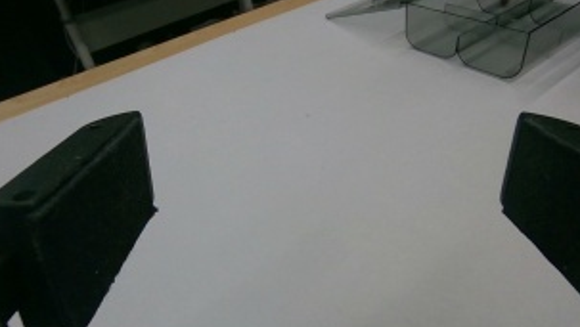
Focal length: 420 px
- Checking: how far is pixel (324, 310) from my camera right now?
- Roughly 208 millimeters
- How far apart are pixel (324, 310) and pixel (23, 0) in real space, point to point?
- Roughly 2079 millimeters
- Which is more close to camera, pixel (353, 234) or pixel (347, 148)?
- Pixel (353, 234)
- the depth at pixel (282, 278)?
- Roughly 226 millimeters
- Tell me how far it is between pixel (282, 278) and pixel (347, 148).
- Roughly 117 millimeters
